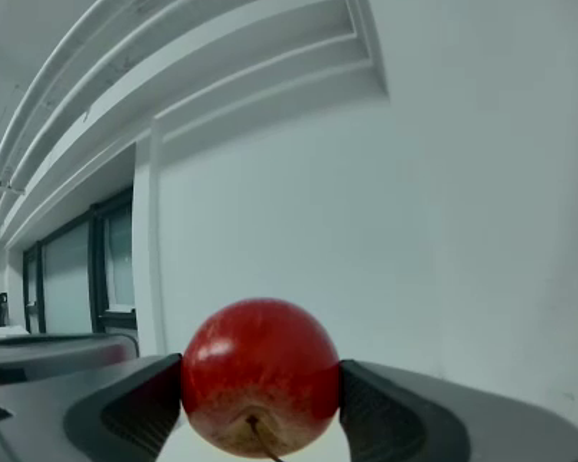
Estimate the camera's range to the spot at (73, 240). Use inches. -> Depth: 59.3 in.
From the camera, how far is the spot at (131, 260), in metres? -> Its depth is about 1.233 m.
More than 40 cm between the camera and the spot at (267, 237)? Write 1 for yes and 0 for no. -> 1
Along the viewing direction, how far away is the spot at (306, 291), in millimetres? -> It's roughly 616 mm from the lens.
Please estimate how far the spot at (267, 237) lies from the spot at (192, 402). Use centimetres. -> About 61.7 cm, straight-line.
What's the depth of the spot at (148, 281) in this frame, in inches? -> Its depth is about 28.9 in.
